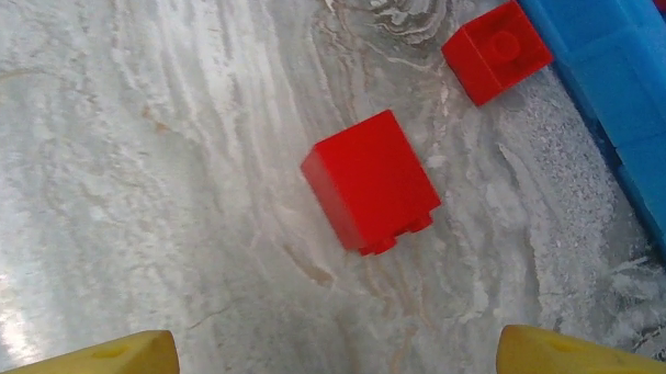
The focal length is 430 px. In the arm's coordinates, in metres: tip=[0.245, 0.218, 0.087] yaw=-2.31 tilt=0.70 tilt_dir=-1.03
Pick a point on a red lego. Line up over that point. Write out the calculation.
Red lego: pixel (371, 181)
Spot straight below the gripper: (292, 323)
Error right in the picture ≈ 0.022 m
Error up in the picture ≈ 0.047 m
Picture right, in the arm's axes = (cos(yaw), sin(yaw)) = (cos(-2.31), sin(-2.31)) = (-0.674, -0.739)
Picture up, in the arm's axes = (-sin(yaw), cos(yaw)) = (0.739, -0.674)
Move = error right × picture right + error up × picture up = 0.022 × (-0.674, -0.739) + 0.047 × (0.739, -0.674) = (0.020, -0.048) m
New position = tip + move = (0.245, 0.218) + (0.020, -0.048) = (0.265, 0.170) m
Length of the move = √(0.020² + (-0.048)²) = 0.052 m
Lined up before the move (within 0.02 m)? 0.052 ≥ 0.02, so no
